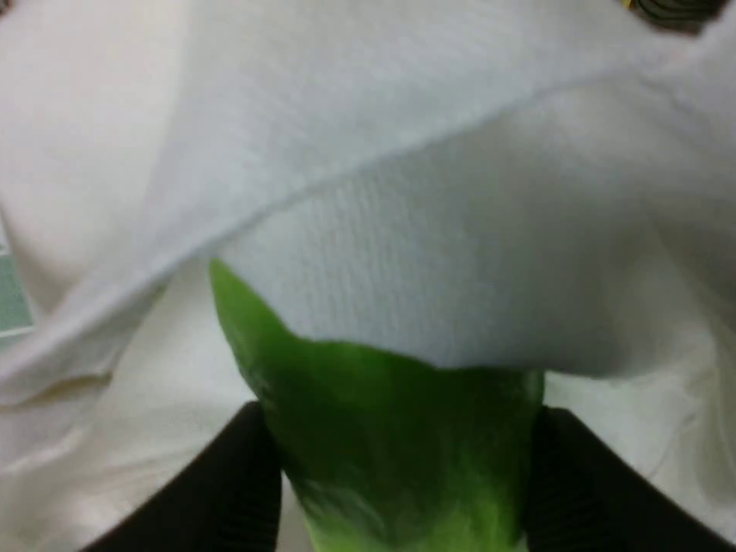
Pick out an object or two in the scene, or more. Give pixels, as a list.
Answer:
- bag (434, 192)
- green vegetable (397, 452)

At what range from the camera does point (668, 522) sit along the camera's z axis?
0.260ft

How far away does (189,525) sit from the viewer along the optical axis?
0.08 meters

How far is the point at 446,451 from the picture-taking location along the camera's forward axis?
98 mm

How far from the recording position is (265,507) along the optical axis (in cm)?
10.5

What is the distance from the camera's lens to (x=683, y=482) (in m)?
0.23

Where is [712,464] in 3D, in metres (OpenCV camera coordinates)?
(0.116, 0.064, 0.230)

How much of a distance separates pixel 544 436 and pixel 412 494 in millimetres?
23

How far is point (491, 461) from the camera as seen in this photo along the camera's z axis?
101 millimetres

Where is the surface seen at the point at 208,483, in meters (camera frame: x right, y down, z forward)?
(-0.020, 0.026, 0.089)

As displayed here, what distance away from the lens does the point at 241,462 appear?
9.4 cm

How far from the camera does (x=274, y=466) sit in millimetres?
109
